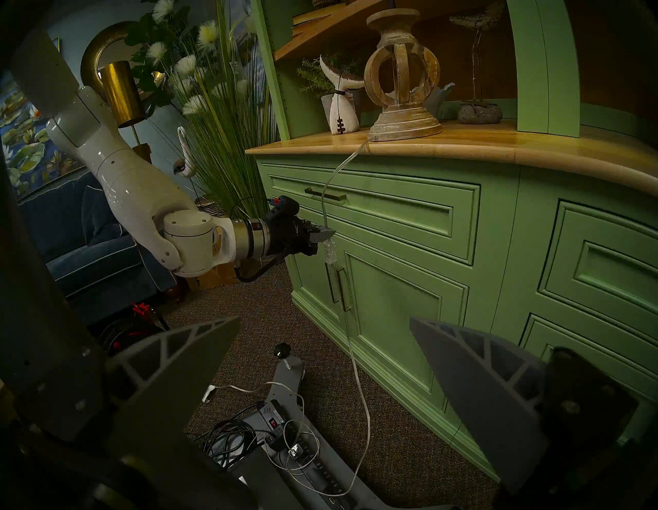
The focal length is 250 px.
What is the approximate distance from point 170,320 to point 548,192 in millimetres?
1666

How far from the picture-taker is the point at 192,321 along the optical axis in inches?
52.12

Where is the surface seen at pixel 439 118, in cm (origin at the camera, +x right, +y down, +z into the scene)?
(33.2, -38.8, 67.7)

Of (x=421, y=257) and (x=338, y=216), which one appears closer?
(x=421, y=257)

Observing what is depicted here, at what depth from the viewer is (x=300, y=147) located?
2.068 ft

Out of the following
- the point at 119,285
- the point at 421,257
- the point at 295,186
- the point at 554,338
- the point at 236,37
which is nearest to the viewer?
the point at 554,338

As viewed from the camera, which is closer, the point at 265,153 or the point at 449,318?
the point at 449,318

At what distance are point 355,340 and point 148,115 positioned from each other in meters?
2.03

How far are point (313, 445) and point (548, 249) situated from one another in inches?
27.76

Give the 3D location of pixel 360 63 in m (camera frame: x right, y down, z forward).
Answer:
(0.112, -0.597, 0.723)

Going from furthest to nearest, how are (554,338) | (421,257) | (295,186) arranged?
(295,186) > (421,257) > (554,338)

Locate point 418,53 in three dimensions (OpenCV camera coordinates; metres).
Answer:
(0.161, -0.342, 0.379)

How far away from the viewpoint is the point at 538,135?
318 mm

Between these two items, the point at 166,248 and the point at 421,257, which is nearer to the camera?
the point at 166,248

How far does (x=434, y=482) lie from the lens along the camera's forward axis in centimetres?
55.2

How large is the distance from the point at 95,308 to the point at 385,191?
164.1 centimetres

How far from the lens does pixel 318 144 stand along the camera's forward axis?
0.61m

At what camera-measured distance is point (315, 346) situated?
3.449ft

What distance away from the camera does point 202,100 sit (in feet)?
3.83

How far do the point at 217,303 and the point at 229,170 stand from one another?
77.2 cm

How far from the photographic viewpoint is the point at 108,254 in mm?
1199

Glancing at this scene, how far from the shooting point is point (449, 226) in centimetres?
40.1

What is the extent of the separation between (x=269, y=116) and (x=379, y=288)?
1.21m
